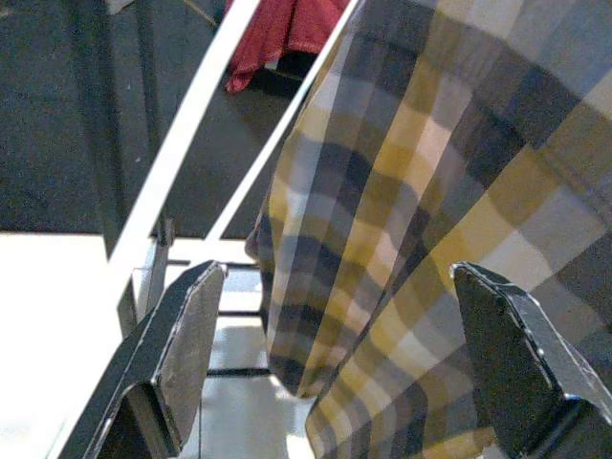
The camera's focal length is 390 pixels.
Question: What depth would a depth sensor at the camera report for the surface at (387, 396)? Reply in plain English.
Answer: The camera is 38.8 cm from the surface at (387, 396).

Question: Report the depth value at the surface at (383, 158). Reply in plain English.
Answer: That's 36.0 cm.

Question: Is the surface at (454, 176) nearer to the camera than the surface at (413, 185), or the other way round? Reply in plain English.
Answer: The surface at (454, 176), I think.

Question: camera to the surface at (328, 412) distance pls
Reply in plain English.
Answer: The depth is 55.8 cm.

